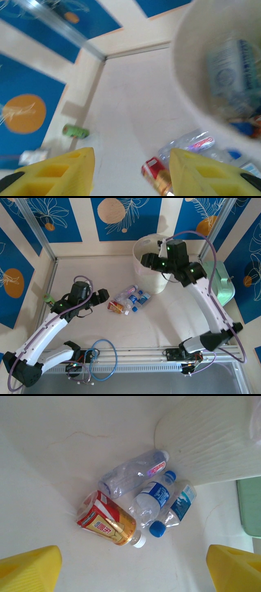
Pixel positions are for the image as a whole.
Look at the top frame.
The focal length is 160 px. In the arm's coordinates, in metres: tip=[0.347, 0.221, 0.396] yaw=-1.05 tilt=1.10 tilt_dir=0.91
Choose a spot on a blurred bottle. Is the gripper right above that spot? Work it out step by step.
Blurred bottle: at (232, 72)
Going straight down, the gripper lands at: (231, 178)
Error right in the picture ≈ 0.067 m
Error up in the picture ≈ 0.130 m
Picture right, in the arm's axes = (cos(yaw), sin(yaw)) = (cos(-1.05), sin(-1.05)) = (0.498, -0.867)
Picture up, in the arm's axes = (-sin(yaw), cos(yaw)) = (0.867, 0.498)
Move = error right × picture right + error up × picture up = 0.067 × (0.498, -0.867) + 0.130 × (0.867, 0.498) = (0.146, 0.007) m
New position = tip + move = (0.347, 0.221) + (0.146, 0.007) = (0.493, 0.228) m
Length of the move = √(0.146² + 0.007²) = 0.146 m
Lined up (within 0.02 m)? 0.146 ≥ 0.02, so no
